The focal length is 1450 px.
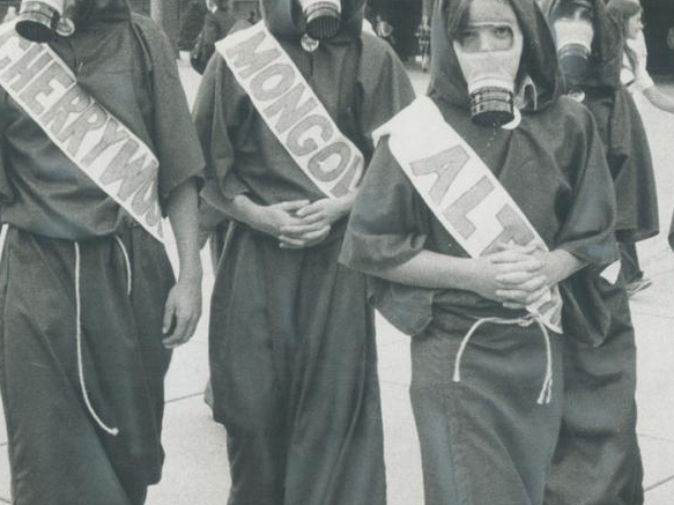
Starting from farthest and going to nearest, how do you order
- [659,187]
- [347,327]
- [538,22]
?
[659,187], [347,327], [538,22]

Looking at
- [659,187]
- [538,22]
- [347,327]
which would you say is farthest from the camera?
[659,187]

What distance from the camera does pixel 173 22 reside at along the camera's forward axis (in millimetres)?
40135

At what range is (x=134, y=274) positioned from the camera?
155 inches

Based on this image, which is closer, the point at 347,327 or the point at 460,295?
the point at 460,295

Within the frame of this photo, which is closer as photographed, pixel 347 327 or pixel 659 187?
pixel 347 327

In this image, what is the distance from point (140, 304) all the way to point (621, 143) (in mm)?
1356

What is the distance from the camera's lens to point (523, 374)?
3359mm

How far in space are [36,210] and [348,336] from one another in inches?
36.2

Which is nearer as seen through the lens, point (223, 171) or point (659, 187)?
point (223, 171)

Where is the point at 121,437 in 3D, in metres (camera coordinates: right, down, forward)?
(-0.57, 0.49, 3.89)

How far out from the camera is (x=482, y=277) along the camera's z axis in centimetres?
326

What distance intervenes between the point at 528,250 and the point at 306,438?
106 cm

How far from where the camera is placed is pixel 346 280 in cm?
408

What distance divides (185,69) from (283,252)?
26.8 metres

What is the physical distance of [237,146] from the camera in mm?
4197

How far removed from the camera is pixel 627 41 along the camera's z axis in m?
8.06

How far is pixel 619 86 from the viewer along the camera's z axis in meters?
4.15

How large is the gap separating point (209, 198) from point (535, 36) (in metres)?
1.22

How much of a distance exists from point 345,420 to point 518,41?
4.13 ft

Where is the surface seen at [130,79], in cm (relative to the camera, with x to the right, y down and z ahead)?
(-55, -46, 392)

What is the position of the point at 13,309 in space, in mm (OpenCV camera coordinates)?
(-829, 145, 3775)

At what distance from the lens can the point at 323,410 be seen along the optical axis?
4.06 m
